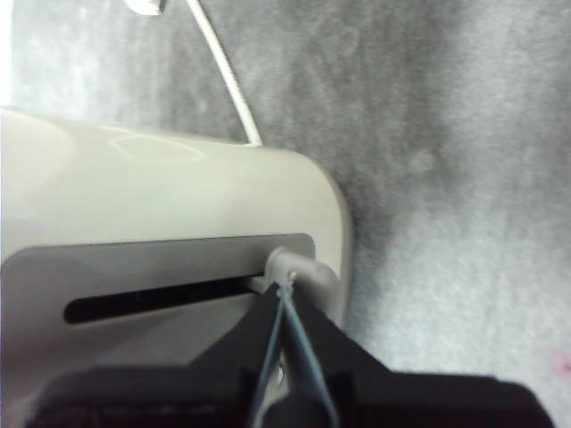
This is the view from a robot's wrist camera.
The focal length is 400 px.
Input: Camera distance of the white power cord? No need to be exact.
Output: approximately 27 cm
